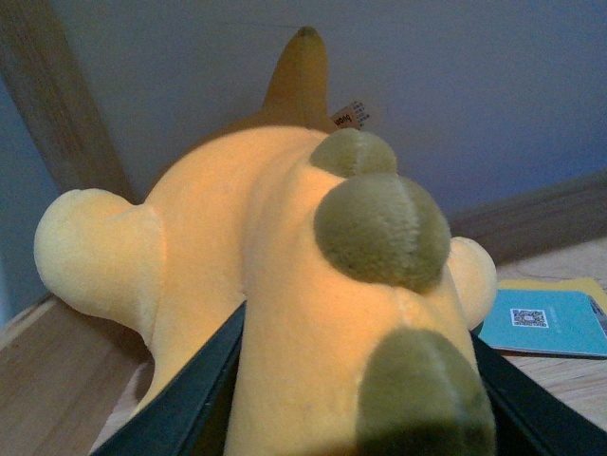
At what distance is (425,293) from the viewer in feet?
0.207

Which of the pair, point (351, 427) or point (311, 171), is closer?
point (351, 427)

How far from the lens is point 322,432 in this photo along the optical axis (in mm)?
56

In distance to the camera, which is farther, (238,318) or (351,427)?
(238,318)

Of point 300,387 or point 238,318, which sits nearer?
point 300,387

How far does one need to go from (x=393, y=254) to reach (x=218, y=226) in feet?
0.232

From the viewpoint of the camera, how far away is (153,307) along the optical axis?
0.134 meters

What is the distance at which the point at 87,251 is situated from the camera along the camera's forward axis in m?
0.143

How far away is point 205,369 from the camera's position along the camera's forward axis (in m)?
0.071

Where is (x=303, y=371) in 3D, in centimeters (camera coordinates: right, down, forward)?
(0.0, 2.2, 6.0)

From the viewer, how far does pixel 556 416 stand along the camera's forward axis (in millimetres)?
61

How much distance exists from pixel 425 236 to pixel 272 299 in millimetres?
29

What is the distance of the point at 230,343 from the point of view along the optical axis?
76 mm

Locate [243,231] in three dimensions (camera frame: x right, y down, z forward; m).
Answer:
(-0.016, 0.000, 0.105)

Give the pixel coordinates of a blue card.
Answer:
(541,324)

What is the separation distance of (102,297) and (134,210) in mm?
35

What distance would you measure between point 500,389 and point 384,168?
4.6 cm

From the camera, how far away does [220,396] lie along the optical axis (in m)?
0.066
